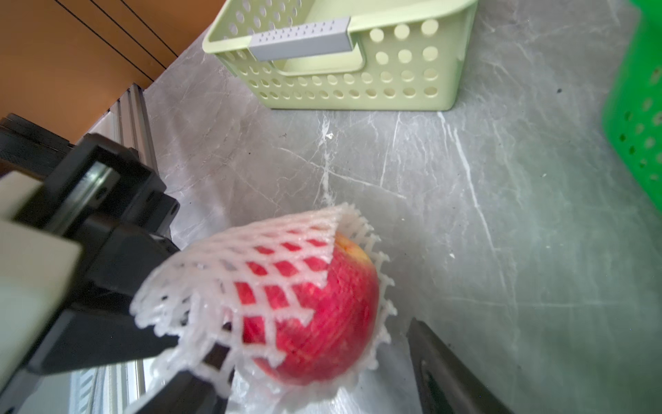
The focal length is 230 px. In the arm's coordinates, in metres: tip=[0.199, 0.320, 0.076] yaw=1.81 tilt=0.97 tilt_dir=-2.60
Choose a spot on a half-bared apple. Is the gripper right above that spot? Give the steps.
Half-bared apple: pixel (333, 308)
Where the gripper would land: (325, 334)
Error right in the picture ≈ 0.011 m
Error up in the picture ≈ 0.009 m
Picture right, in the arm's axes = (cos(yaw), sin(yaw)) = (cos(1.81), sin(1.81)) = (-0.237, 0.972)
Picture up, in the arm's axes = (-sin(yaw), cos(yaw)) = (-0.972, -0.237)
Move = error right × picture right + error up × picture up = 0.011 × (-0.237, 0.972) + 0.009 × (-0.972, -0.237) = (-0.011, 0.009) m
Target = tip + move = (0.199, 0.320) + (-0.011, 0.009) = (0.188, 0.329) m
Length of the move = √((-0.011)² + 0.009²) = 0.014 m
Lined up (within 0.02 m)? 0.014 < 0.02, so yes
